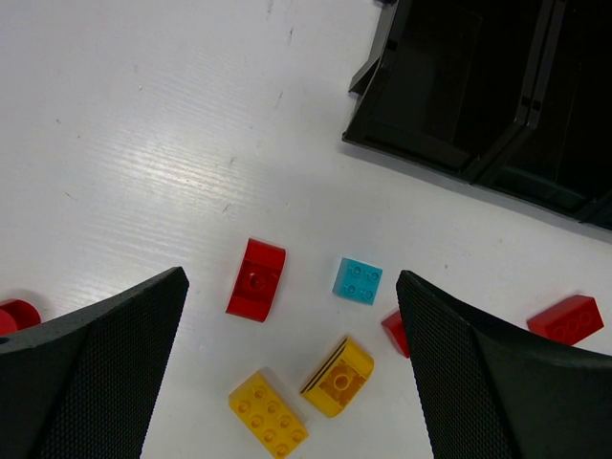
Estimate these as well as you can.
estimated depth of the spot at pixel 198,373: 29.9 centimetres
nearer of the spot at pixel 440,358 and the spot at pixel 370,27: the spot at pixel 440,358
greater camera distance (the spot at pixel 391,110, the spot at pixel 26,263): the spot at pixel 391,110
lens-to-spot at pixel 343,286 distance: 30.5 centimetres
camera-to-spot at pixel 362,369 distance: 30.6 centimetres
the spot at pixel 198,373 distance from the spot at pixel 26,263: 15.3 centimetres
